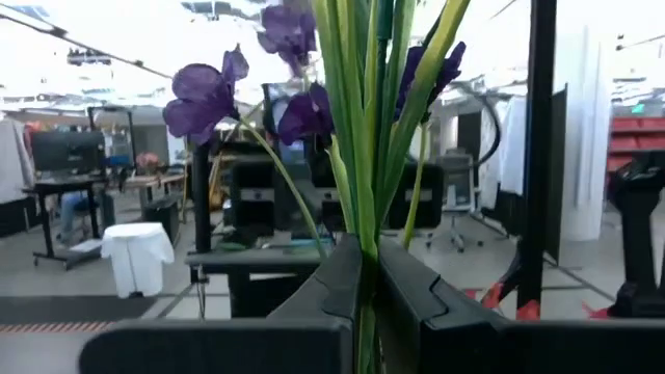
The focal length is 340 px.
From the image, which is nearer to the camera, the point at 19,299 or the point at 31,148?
the point at 19,299

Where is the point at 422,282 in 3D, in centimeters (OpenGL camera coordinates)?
(1.9, -2.0, -7.2)

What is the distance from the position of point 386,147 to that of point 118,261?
11.263 ft

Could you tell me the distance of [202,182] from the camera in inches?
42.47

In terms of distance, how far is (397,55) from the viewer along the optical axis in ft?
0.32

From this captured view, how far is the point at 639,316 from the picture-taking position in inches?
27.33

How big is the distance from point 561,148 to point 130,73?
5.16m

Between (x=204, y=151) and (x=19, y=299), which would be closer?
(x=204, y=151)

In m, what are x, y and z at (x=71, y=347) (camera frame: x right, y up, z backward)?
(-1.732, -1.031, -2.180)

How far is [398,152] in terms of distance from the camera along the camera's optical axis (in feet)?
0.34

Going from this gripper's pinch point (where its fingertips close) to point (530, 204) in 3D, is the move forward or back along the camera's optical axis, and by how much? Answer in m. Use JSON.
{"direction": "forward", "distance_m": 0.539}

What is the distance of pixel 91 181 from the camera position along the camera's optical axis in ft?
12.21

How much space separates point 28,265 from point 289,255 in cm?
412.7

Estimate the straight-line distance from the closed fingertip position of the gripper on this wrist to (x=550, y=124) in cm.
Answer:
66.3

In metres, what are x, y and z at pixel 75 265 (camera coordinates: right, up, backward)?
(-2.812, -0.814, -3.595)

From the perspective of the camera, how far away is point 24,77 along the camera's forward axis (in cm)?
405.9

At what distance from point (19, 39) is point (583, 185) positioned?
22.109ft

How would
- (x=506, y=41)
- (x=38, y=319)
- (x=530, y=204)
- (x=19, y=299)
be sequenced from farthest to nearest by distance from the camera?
(x=506, y=41) → (x=19, y=299) → (x=38, y=319) → (x=530, y=204)

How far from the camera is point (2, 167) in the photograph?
4250 millimetres

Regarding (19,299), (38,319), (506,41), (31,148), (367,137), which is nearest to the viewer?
(367,137)

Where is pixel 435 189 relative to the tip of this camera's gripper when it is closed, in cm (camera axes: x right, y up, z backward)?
(9.4, 2.0, -23.9)

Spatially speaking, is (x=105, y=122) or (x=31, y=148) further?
(x=105, y=122)

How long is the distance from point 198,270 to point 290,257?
30.6 cm

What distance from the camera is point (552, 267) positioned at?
3.28 m

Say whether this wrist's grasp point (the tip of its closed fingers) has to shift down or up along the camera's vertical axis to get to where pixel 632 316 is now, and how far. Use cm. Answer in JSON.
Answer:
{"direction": "down", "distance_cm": 24.7}

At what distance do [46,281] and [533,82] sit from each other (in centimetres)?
424.4

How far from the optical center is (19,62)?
4025mm
